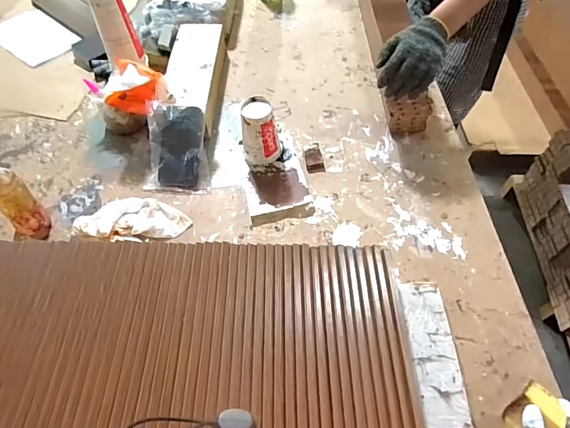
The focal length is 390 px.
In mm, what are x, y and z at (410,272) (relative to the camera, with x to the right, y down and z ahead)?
(222, 103, 699)

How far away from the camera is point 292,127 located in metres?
0.913

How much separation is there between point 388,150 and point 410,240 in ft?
0.752

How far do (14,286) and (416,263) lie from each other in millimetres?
633

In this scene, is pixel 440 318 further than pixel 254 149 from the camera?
No

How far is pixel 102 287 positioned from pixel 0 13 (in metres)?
1.095

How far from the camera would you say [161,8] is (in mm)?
1049

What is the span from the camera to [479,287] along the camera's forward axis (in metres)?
0.676

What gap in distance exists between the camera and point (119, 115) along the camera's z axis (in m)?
0.882

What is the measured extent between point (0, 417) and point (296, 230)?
1.619ft

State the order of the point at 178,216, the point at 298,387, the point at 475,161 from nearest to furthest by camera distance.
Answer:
the point at 298,387, the point at 178,216, the point at 475,161

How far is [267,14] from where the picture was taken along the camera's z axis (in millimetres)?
1203

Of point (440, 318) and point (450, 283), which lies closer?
point (440, 318)

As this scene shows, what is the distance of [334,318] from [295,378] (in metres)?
0.091

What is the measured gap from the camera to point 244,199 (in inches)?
31.26

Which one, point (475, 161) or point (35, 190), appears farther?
point (475, 161)

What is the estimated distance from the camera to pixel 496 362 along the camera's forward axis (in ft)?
2.005

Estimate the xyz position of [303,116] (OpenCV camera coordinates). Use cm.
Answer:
(4.4, -23.3, 94.0)

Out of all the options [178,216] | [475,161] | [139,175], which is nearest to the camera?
[178,216]

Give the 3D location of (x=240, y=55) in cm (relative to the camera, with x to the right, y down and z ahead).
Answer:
(-12.5, -44.5, 109.4)

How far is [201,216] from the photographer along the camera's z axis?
2.549ft

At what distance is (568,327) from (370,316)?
1.292m

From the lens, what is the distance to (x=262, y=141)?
0.788 metres
